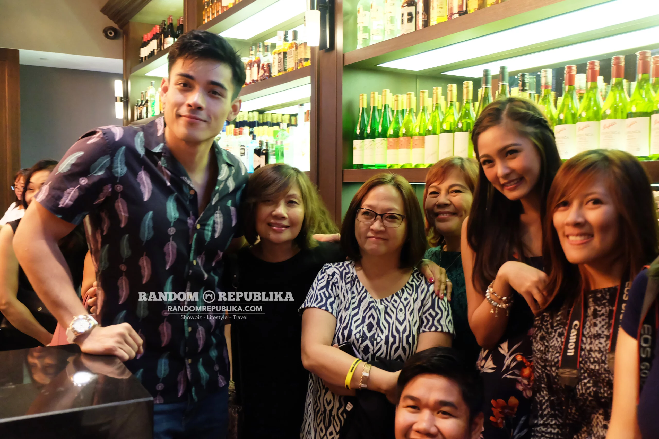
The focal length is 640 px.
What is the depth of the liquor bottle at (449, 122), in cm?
231.7
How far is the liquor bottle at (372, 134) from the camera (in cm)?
274.3
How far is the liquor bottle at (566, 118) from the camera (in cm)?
194.8
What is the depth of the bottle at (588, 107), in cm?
188.3
